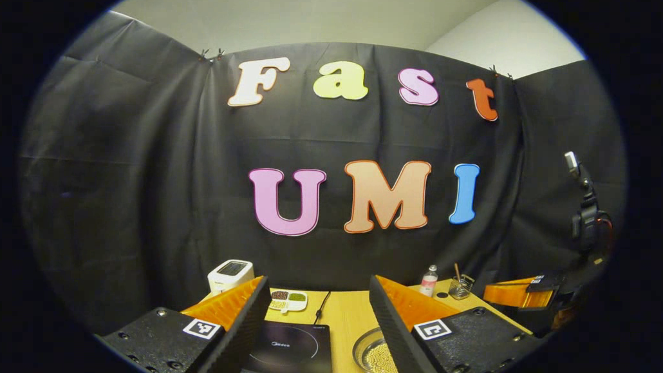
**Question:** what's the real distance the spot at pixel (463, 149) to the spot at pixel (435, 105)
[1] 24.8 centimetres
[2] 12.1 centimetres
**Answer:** [1]

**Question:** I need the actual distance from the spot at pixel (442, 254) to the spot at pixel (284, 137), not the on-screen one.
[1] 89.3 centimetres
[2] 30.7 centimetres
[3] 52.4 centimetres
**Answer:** [1]

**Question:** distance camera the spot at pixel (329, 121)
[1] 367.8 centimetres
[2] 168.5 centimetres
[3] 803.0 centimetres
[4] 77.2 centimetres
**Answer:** [4]

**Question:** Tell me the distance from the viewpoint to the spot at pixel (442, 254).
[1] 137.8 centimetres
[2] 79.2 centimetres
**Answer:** [2]

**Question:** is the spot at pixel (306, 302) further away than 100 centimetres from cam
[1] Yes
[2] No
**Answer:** [2]

